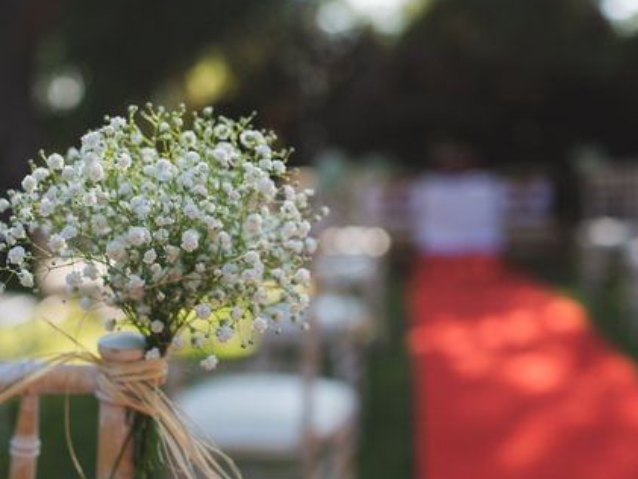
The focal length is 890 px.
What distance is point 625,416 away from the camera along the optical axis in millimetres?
4046

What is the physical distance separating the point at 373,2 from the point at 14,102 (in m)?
6.49

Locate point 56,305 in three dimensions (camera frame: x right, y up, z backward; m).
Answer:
(-1.60, -0.40, -5.47)

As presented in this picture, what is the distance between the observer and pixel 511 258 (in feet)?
31.0

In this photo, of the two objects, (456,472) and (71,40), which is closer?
(456,472)

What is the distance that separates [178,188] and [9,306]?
3.56 m

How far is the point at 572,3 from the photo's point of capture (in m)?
9.94

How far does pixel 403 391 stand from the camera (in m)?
4.58

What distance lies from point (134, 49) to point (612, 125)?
6.03 meters

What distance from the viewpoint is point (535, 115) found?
10892 millimetres

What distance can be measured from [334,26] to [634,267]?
7.65m

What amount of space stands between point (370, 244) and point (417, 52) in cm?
592

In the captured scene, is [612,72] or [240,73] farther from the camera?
[240,73]

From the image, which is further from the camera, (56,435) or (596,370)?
(596,370)

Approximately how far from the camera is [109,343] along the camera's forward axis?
3.40 ft

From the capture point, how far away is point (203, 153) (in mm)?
1018

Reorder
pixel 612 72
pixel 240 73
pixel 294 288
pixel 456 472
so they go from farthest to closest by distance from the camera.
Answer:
1. pixel 240 73
2. pixel 612 72
3. pixel 456 472
4. pixel 294 288

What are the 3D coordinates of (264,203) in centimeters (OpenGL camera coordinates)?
(-6, 4, -104)

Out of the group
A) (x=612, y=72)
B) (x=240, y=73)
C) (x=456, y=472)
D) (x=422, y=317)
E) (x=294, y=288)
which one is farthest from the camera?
(x=240, y=73)

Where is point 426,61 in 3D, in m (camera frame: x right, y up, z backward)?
(1.36, 2.26, -11.14)

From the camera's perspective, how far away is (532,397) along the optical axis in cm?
431

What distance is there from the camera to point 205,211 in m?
0.95

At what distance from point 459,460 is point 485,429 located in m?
0.40
